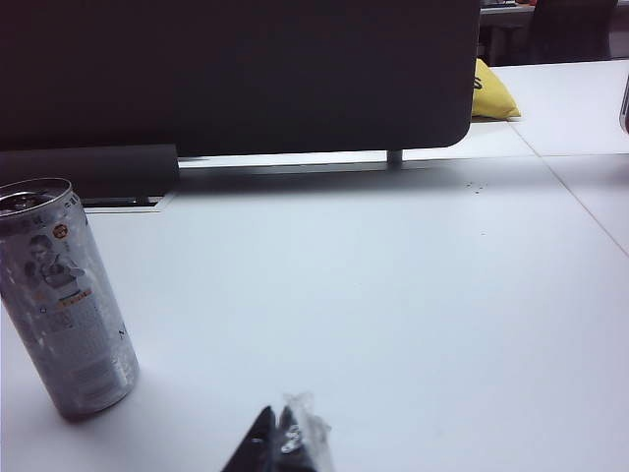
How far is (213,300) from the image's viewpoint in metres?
0.393

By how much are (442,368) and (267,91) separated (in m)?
0.426

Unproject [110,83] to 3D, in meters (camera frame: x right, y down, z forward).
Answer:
(-0.282, -0.204, 0.606)

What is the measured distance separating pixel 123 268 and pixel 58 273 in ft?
0.704

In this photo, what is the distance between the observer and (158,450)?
10.46 inches

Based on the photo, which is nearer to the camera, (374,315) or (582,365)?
(582,365)

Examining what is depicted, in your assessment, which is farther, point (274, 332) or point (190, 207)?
point (190, 207)

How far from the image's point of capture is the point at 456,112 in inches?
23.30

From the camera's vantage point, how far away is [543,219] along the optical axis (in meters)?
0.478

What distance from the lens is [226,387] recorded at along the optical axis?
11.96 inches

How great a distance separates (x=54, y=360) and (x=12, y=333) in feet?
0.477

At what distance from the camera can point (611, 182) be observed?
0.545m

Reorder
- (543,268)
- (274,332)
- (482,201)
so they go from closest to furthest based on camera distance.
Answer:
(274,332), (543,268), (482,201)

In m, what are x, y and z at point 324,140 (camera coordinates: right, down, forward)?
(0.006, -0.132, 0.623)

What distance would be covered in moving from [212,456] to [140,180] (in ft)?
1.610

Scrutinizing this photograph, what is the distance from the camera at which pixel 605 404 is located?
0.269m

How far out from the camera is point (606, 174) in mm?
567
